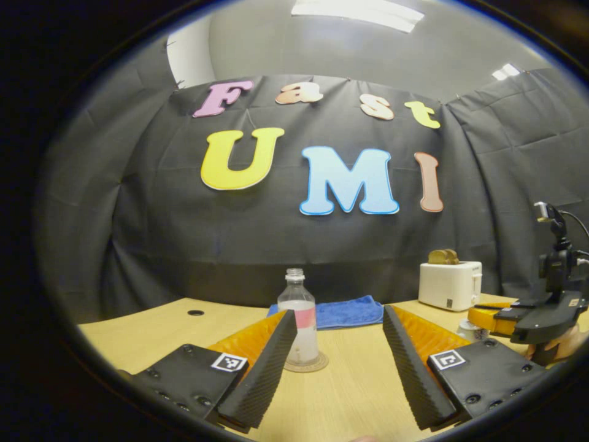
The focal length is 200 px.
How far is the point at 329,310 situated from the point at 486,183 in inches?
39.07

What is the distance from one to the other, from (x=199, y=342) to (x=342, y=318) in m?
0.39

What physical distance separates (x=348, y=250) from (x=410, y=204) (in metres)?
0.33

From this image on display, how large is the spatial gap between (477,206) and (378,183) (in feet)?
1.82

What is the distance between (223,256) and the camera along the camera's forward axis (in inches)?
26.10

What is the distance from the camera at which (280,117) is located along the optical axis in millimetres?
784

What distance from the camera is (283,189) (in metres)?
0.70

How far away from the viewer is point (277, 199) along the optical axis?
27.21 inches

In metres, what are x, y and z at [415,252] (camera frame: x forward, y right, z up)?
(0.634, 0.454, -0.139)

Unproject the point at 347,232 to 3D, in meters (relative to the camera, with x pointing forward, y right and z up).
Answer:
(0.654, 0.182, -0.047)

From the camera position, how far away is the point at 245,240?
0.67 meters

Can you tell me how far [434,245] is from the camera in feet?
2.09

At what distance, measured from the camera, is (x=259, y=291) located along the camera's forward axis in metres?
0.65

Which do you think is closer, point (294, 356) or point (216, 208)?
point (294, 356)

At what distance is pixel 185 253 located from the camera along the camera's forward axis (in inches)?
26.51

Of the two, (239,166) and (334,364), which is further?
(239,166)

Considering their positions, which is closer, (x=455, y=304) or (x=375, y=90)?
(x=455, y=304)

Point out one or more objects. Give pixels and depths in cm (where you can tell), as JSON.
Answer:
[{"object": "coaster", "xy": [306, 363], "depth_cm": 26.8}, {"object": "teapot", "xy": [470, 329], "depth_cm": 17.3}, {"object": "water bottle", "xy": [300, 316]}]
